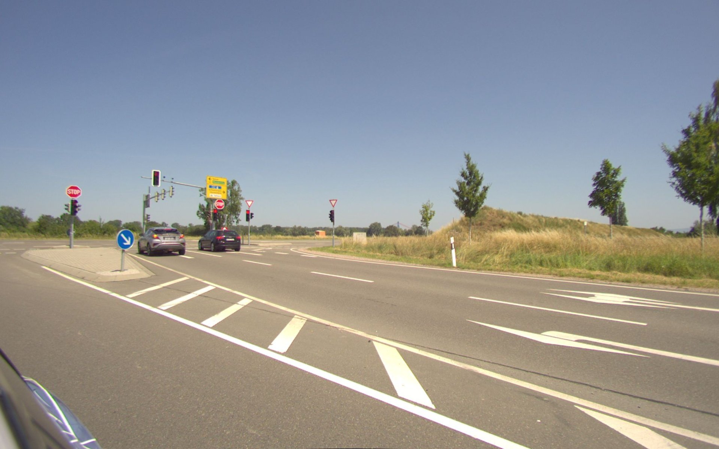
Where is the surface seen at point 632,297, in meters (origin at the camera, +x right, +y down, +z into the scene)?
(5.57, 1.45, 7.48)

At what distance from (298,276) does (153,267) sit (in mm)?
6970

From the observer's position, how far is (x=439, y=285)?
9.47m

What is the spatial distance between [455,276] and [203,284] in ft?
23.3

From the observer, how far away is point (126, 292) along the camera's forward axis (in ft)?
28.8

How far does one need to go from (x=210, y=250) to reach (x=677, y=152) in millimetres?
23597

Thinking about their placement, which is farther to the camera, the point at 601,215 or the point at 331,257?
the point at 601,215

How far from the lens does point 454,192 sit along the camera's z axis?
21.6 metres

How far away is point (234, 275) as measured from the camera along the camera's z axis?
1184cm

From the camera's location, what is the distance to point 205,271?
13.0m

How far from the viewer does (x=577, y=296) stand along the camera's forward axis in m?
7.70

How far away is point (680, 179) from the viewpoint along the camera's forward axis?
14891mm

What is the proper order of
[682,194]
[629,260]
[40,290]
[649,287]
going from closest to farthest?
[649,287]
[40,290]
[629,260]
[682,194]

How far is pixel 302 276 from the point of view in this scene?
1157 centimetres

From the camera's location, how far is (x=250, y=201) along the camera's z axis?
37.8m

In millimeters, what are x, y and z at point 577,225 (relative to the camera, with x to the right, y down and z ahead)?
(45071, 422, 75396)

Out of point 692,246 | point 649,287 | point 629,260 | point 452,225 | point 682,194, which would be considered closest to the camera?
point 649,287

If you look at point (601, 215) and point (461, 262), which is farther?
point (601, 215)

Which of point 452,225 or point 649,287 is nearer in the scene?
point 649,287

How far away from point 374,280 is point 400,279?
0.87 m

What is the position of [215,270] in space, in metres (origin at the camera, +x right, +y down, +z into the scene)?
(-4.95, 1.64, 13.39)

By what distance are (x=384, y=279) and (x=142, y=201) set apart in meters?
50.6

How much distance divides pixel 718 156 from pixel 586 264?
643 centimetres
